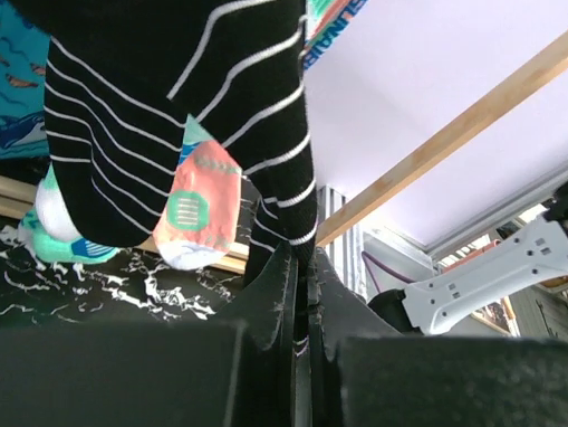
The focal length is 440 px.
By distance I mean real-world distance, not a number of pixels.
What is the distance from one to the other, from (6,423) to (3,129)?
16.75 inches

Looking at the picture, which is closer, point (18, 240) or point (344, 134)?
point (18, 240)

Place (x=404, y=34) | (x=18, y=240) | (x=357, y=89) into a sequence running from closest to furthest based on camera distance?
(x=18, y=240)
(x=404, y=34)
(x=357, y=89)

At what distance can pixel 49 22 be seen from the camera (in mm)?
107

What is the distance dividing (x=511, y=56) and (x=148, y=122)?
2.062 feet

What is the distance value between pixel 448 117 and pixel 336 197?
0.249 m

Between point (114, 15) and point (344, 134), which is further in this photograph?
point (344, 134)

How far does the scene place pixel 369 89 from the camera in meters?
0.670

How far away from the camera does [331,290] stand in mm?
101

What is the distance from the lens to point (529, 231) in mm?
419

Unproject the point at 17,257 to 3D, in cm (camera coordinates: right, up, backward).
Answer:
(-25.7, -4.2, -43.4)

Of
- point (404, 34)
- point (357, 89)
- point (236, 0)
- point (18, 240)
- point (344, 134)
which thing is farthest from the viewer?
point (344, 134)

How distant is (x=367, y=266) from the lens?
769 millimetres

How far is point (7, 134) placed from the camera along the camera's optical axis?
38.9cm

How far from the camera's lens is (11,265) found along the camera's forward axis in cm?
42.7

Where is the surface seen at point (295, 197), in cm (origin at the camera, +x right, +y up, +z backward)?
(0.3, 0.5, -12.0)

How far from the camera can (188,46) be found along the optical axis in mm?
101

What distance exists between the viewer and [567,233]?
15.52 inches

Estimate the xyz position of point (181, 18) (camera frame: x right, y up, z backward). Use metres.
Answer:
(-0.023, 0.044, -0.097)

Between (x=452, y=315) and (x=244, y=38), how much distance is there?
0.454m

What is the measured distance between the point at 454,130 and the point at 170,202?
29.4 cm

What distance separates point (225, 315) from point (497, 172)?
80.8 centimetres

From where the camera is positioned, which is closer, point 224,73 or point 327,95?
point 224,73
